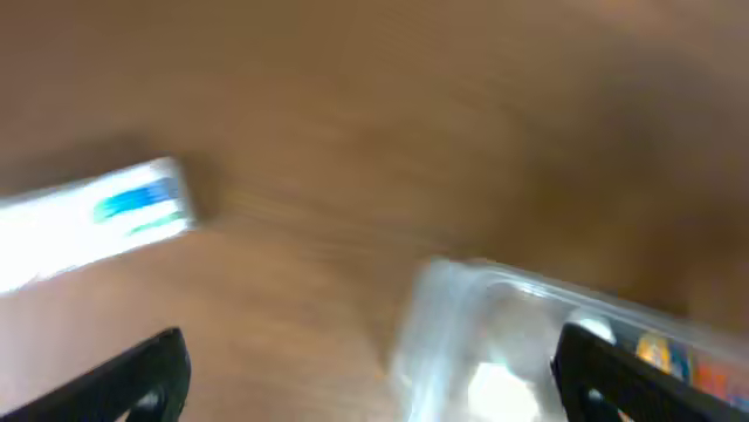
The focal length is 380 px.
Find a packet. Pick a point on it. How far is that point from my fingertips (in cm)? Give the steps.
Where the fingertips would meet: pixel (372, 346), depth ≈ 9.5 cm
Packet: pixel (105, 223), depth ≈ 22.9 cm
Ahead = object depth - fingertip depth = 22.9 - 9.5 = 13.4 cm
Right of the fingertips ≈ -16.3 cm
Down from the fingertips ≈ -2.7 cm
Distance = sqrt(ahead^2 + right^2 + down^2) = sqrt(13.4^2 + (-16.3)^2 + (-2.7)^2) = 21.3 cm
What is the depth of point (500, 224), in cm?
32.3
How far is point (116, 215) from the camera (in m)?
0.230
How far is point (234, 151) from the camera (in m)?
0.277
